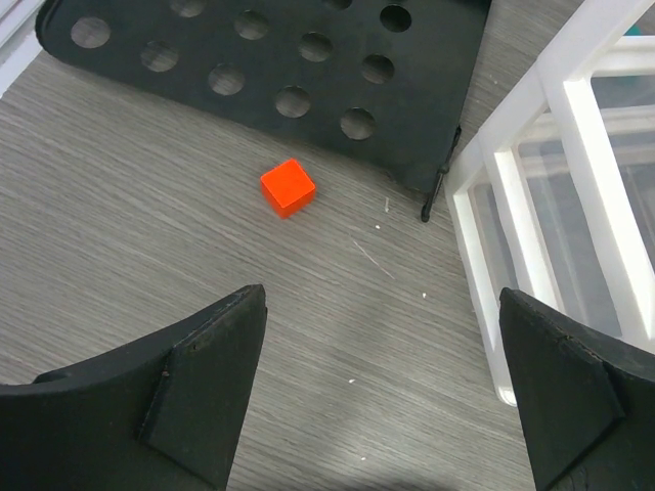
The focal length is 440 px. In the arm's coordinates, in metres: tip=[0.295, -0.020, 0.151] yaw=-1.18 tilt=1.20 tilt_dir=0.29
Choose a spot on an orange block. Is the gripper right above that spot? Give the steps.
Orange block: pixel (288, 184)
Going straight down, the gripper lands at: (329, 343)
Error right in the image ≈ -0.032 m
Error up in the image ≈ 0.092 m
Image right, in the arm's axes = (cos(yaw), sin(yaw)) = (cos(-1.18), sin(-1.18)) = (0.381, -0.925)
Image up, in the arm's axes = (-sin(yaw), cos(yaw)) = (0.925, 0.381)
Move = error right × image right + error up × image up = -0.032 × (0.381, -0.925) + 0.092 × (0.925, 0.381) = (0.073, 0.065) m
Goal = tip + move = (0.295, -0.020) + (0.073, 0.065) = (0.368, 0.045) m
Length of the move = √(0.073² + 0.065²) = 0.098 m
Lined up (within 0.02 m)? 0.098 ≥ 0.02, so no
